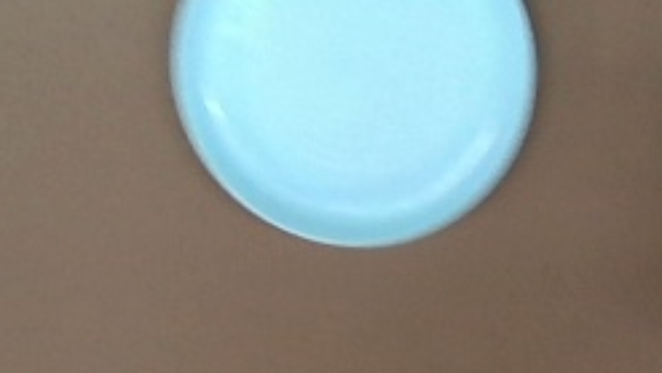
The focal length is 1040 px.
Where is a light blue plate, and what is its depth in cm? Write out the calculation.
Position in the image: (352, 41)
Edge pixels: (172, 64), (534, 64)
Apparent size = 534 - 172 = 362 px
True size ≈ 18.9 cm
Distance from the camera = focal length * true size / apparent size = 1040 * 18.9 / 362 = 54.3 cm
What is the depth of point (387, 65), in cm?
55.4
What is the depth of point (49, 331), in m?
0.60
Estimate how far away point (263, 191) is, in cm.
57.1
